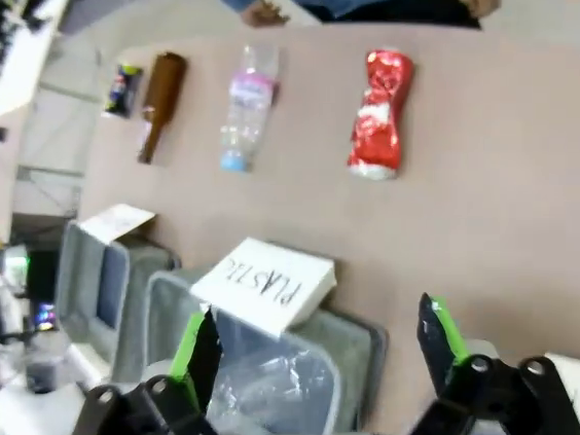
hey which is further back, pixel (253, 181) or pixel (47, 102)
Answer:
pixel (47, 102)
hey which is further back, pixel (57, 198) or pixel (250, 95)
Answer:
pixel (57, 198)
In three-dimensional space, how far apart are pixel (553, 102) and pixel (57, 198)?
Answer:
252 centimetres
Check whether the distance from the camera to pixel (495, 74) is below 51 centimetres.
Answer:
yes
How far back from the lens is pixel (553, 102)?
Answer:
29 centimetres
From where this photo was taken, how far away is pixel (442, 279)?
Answer:
35 centimetres
Roughly how far is pixel (442, 279) from pixel (495, 74) in the actual scene?
Answer:
22 centimetres
